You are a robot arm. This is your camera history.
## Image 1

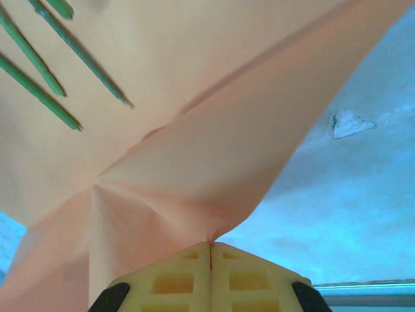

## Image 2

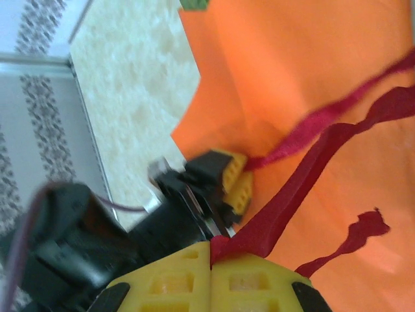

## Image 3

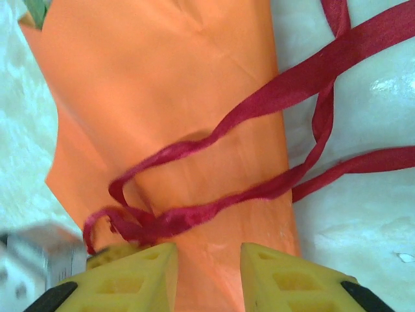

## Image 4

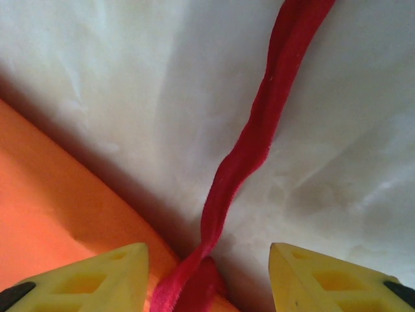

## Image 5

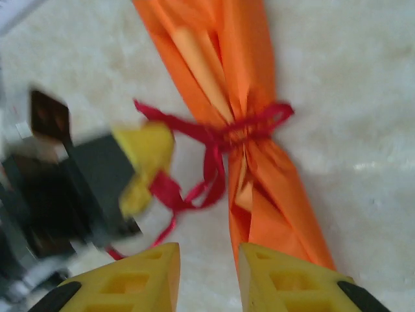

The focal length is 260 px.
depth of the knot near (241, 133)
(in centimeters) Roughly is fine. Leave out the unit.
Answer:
27
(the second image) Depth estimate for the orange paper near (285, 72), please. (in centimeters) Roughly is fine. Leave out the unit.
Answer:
22
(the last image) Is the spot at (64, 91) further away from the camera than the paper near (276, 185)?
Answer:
Yes
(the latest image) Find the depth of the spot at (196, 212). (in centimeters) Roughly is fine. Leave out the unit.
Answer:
35
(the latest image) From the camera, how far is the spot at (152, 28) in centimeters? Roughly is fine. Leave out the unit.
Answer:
32
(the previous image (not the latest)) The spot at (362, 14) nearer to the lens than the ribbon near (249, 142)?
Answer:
Yes
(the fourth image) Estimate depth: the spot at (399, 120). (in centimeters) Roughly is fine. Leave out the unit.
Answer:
7
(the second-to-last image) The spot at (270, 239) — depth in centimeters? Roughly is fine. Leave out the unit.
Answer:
12
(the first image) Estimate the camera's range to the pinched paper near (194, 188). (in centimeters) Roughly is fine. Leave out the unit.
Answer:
13
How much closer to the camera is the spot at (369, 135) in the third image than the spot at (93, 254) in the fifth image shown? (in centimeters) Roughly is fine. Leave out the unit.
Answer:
29
